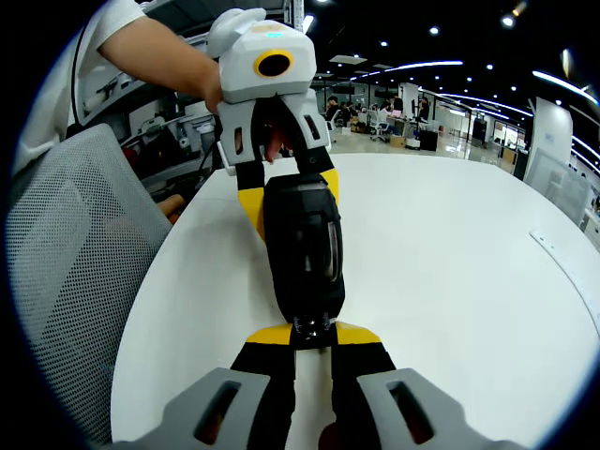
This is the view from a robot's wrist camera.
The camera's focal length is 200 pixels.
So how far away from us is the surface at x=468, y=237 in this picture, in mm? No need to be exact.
about 195 millimeters
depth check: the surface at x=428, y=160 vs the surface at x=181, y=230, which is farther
the surface at x=428, y=160
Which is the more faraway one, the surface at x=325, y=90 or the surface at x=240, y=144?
the surface at x=325, y=90
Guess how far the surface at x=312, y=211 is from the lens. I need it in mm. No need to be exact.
about 108 millimeters
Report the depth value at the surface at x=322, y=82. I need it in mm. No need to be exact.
about 4562 millimeters
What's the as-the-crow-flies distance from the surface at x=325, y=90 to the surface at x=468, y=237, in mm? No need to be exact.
about 5994 millimeters
